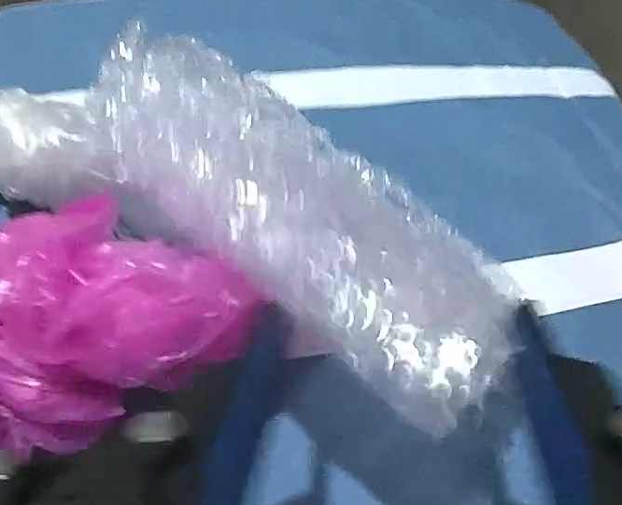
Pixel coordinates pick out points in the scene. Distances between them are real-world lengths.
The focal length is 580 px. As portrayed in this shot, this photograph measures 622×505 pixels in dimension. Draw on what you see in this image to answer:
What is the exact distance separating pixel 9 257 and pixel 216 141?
69mm

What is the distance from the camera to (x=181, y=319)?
0.144 meters

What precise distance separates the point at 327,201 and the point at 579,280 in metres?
0.136

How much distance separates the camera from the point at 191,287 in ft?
0.474

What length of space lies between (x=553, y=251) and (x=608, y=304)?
0.033 metres

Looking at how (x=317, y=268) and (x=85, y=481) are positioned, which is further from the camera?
(x=317, y=268)

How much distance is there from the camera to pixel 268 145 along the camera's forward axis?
0.147m

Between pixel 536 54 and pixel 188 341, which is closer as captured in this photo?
pixel 188 341

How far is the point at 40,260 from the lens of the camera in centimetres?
14.8

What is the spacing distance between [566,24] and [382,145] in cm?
138.6

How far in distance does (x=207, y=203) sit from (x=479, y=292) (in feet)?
0.234

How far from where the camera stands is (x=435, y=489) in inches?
6.57

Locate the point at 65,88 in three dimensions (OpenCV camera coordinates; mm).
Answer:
(-132, -81, 274)

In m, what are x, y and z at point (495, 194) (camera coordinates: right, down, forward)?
(0.082, -0.025, 0.246)

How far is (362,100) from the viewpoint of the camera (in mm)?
281

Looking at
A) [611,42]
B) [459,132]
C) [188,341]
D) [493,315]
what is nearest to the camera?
[493,315]

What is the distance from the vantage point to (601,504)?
0.202 ft

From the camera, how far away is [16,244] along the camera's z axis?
150 mm

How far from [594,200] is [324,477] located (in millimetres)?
179

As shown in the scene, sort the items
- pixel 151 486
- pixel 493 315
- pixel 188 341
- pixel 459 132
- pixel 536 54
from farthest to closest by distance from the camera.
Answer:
1. pixel 536 54
2. pixel 459 132
3. pixel 188 341
4. pixel 493 315
5. pixel 151 486

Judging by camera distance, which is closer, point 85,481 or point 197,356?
point 85,481

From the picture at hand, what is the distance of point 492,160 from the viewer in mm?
259

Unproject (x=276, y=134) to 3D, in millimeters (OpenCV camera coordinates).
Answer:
(-9, -31, 148)
